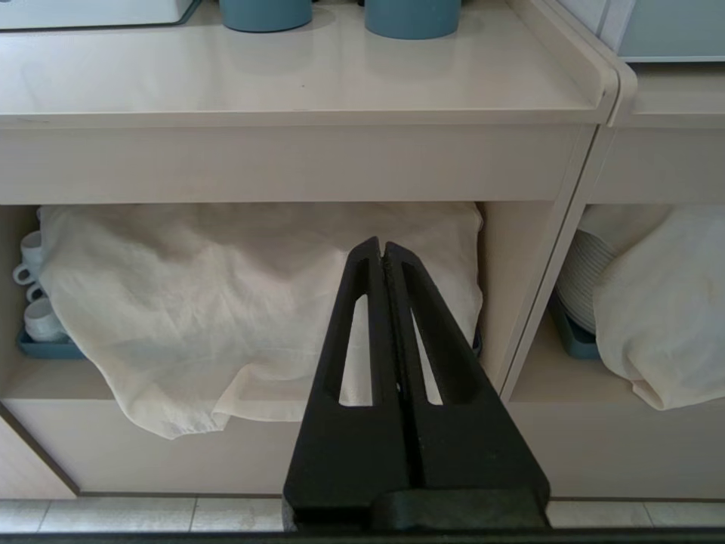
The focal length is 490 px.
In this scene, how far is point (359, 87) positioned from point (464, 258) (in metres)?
0.374

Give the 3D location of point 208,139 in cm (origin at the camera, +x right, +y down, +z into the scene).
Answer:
(-14.9, -12.9, 46.9)

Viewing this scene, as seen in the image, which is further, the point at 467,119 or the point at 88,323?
the point at 88,323

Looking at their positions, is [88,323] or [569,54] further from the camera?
[88,323]

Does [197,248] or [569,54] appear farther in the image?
[197,248]

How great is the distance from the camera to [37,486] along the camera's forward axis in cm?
97.4

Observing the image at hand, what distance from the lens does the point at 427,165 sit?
495mm

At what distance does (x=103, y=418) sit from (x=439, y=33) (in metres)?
0.799

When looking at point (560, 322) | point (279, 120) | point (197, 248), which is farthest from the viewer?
point (560, 322)

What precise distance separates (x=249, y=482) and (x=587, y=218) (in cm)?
80.8

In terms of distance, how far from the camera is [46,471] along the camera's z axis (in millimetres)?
923

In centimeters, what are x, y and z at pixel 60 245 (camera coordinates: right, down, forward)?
(-49.4, -4.3, 77.9)

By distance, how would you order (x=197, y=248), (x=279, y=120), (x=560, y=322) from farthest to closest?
1. (x=560, y=322)
2. (x=197, y=248)
3. (x=279, y=120)

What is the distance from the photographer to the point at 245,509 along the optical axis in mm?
1039

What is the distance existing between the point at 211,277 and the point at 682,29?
0.649 metres

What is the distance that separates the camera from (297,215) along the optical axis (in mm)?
800

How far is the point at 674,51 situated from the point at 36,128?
2.067 feet

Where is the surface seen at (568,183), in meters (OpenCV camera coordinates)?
(0.215, -0.092, 0.522)

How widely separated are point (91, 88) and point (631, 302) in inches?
30.39

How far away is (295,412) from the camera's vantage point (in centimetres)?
79.0

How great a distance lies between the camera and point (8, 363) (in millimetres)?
809

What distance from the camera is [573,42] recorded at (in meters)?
0.502

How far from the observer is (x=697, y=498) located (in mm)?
1063
